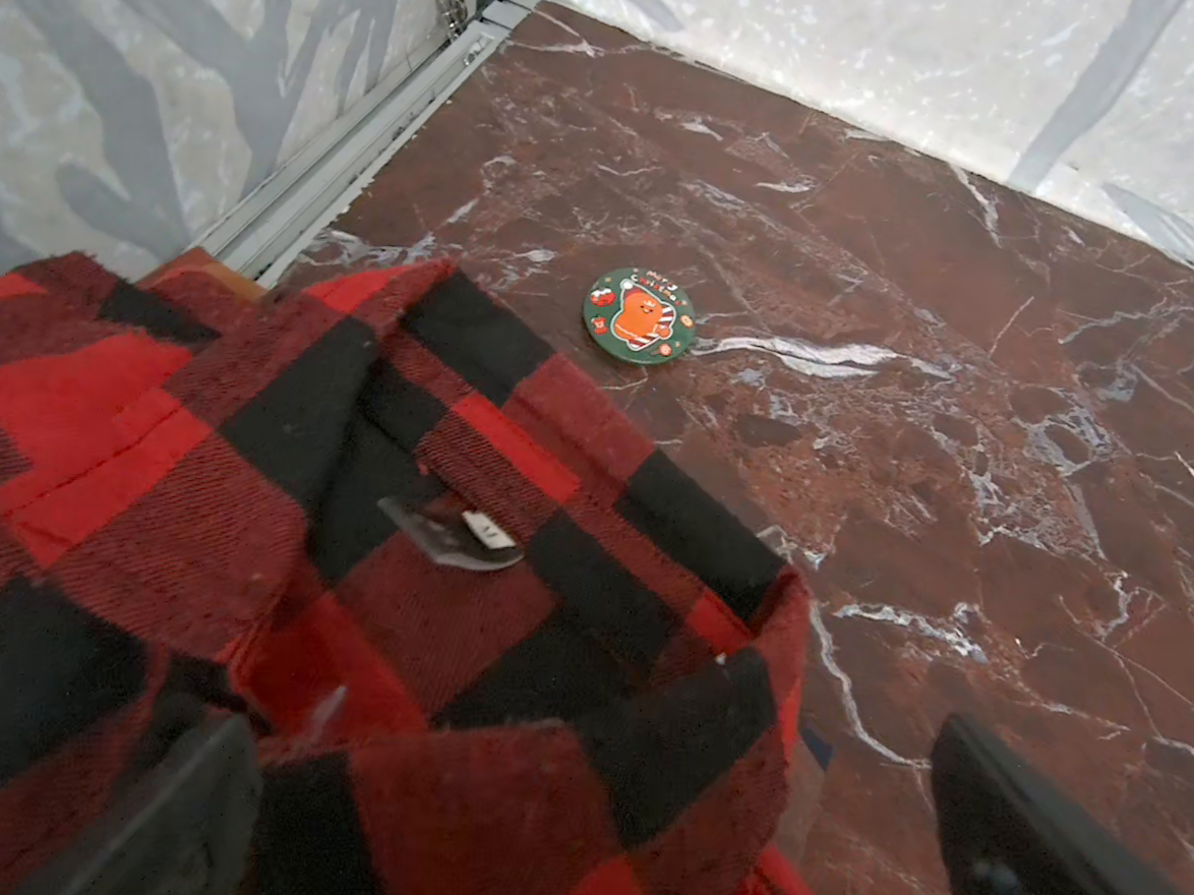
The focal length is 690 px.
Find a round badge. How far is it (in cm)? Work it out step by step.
Pixel: (636, 304)
Edge pixels: (585, 324), (692, 308)
Apparent span = √((692 − 585)² + (324 − 308)²) = 108 px
True span ≈ 4.9 cm
Depth = focal length × true span / apparent span = 690 × 4.9 / 108 = 31.3 cm
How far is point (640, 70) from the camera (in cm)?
41.7
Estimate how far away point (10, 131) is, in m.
0.244
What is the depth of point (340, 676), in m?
0.129
